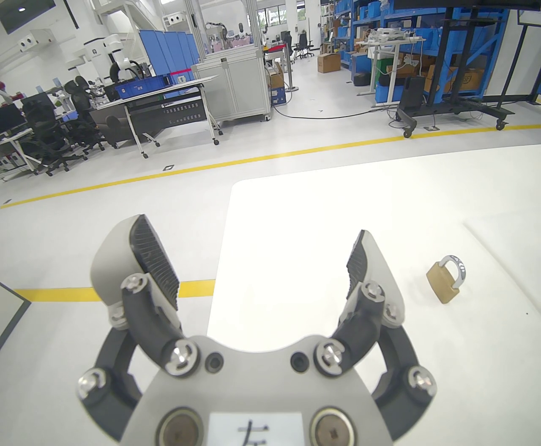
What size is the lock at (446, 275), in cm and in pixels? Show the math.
Actual span ≈ 4.2 cm
Endpoints: (437, 261), (458, 292)
Apparent span = √((458 − 437)² + (292 − 261)²) = 37 px
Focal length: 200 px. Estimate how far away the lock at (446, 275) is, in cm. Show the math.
Distance = focal length × actual span ÷ apparent span = 200 × 4.2 ÷ 37 = 22.7 cm
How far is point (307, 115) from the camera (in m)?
2.877
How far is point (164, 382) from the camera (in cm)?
5.6
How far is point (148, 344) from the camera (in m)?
0.062
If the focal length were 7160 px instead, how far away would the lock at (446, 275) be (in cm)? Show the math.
Distance = focal length × actual span ÷ apparent span = 7160 × 4.2 ÷ 37 = 812.8 cm
